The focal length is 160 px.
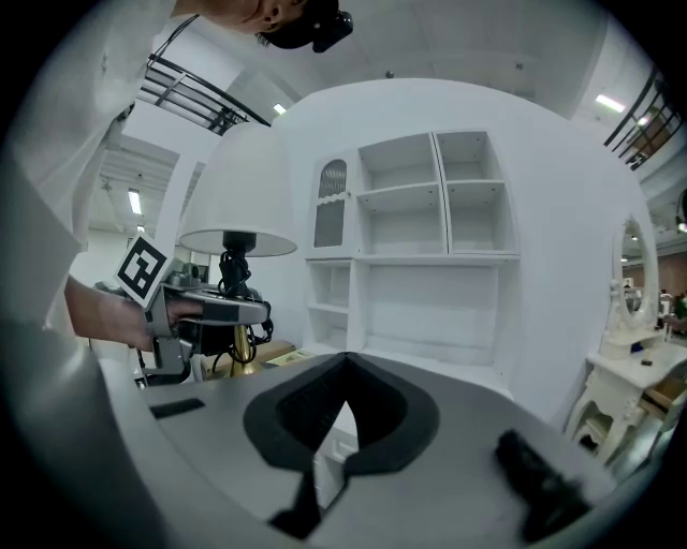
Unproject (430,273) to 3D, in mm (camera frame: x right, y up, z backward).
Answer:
(456, 0, -808)

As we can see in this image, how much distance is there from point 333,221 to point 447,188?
0.56 m

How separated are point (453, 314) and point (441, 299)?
100 mm

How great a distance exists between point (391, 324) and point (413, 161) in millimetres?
993

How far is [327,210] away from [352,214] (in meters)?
0.16

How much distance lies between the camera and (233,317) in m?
0.15

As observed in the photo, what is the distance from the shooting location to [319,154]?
4.096 feet

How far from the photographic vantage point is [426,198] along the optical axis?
724 mm

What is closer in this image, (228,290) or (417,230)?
(228,290)

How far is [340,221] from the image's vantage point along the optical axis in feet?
2.61

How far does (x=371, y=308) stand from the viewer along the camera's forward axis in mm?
951

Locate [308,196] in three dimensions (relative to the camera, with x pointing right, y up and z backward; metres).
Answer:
(-0.305, 0.639, -1.247)

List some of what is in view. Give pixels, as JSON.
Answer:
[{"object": "lamp", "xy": [237, 203]}]

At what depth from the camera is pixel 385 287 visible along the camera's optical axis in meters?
0.92

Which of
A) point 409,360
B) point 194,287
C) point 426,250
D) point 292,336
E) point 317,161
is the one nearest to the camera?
point 194,287

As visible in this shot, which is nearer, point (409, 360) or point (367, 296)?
point (409, 360)

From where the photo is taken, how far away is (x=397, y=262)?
78.6cm

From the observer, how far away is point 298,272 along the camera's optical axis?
1237 mm
